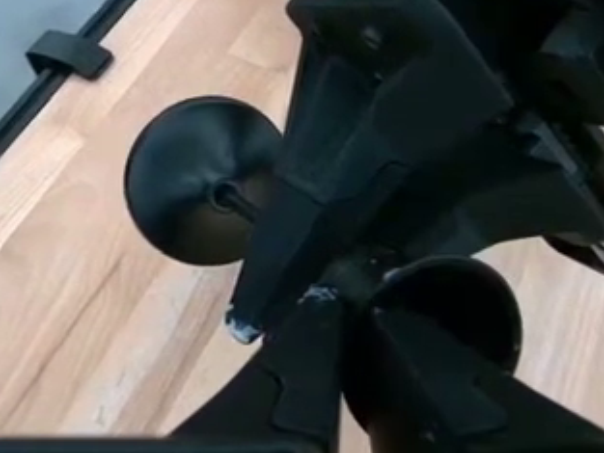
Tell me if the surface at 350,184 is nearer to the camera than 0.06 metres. Nope.
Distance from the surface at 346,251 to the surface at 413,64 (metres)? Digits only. 0.042
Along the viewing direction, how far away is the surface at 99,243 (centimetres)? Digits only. 37.0
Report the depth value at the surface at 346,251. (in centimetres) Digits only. 13.6
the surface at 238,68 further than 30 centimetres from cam Yep.
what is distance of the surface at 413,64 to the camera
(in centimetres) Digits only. 11.7
